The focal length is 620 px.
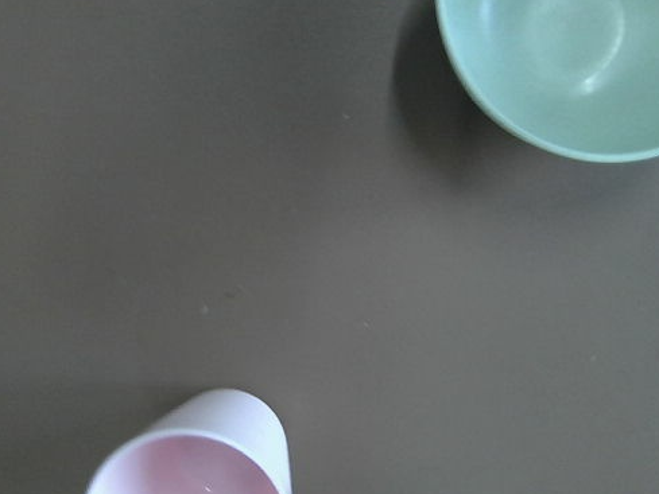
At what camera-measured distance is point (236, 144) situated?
0.299 meters

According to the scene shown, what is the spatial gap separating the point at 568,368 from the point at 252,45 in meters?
0.216

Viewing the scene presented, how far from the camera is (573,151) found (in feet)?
0.803

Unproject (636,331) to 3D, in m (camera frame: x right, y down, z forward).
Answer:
(0.147, 0.041, 0.298)

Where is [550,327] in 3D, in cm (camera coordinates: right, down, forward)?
(10.6, 3.9, 29.9)

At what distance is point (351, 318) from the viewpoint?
302 mm

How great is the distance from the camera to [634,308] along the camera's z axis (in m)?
0.297

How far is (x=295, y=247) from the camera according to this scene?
0.989 ft

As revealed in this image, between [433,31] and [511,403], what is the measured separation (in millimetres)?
182

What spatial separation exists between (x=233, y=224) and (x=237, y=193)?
1.5 cm

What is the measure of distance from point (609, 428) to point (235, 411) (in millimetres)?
180

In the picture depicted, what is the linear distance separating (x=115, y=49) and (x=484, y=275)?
0.679 ft

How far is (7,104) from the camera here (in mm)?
302

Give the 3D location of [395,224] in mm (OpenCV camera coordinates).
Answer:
(32, -11, 299)

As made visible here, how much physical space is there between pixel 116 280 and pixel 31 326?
0.160ft

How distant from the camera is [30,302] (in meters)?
0.307

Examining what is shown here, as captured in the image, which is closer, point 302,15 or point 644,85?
point 644,85

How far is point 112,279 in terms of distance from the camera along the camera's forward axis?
0.305m

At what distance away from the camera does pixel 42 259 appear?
0.306 m
